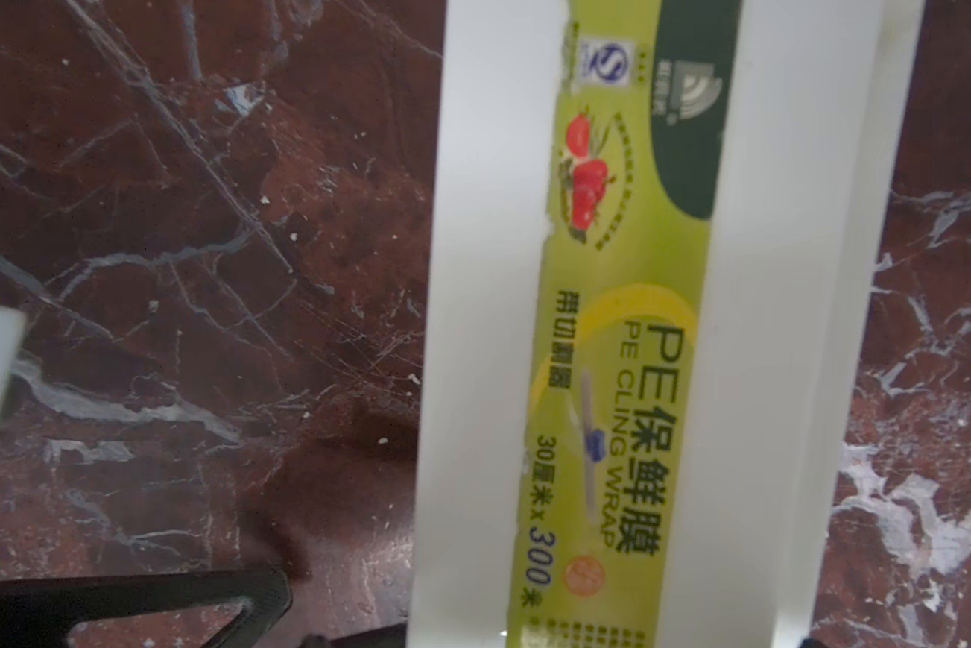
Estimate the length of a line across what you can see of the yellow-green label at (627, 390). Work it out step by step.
True size ~ 2.8 cm
Opposite edges: (532, 380), (688, 397)
Size in the image = sqrt((688 - 532)**2 + (397 - 380)**2) = 157 px
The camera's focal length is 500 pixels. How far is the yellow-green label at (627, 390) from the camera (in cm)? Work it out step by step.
Distance from the camera = focal length * true size / size in the image = 500 * 2.8 / 157 = 8.9 cm
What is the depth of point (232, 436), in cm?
19.5
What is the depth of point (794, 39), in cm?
8.2
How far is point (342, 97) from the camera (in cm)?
17.6
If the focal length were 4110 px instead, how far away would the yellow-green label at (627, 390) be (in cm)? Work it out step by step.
Distance from the camera = focal length * true size / size in the image = 4110 * 2.8 / 157 = 73.3 cm
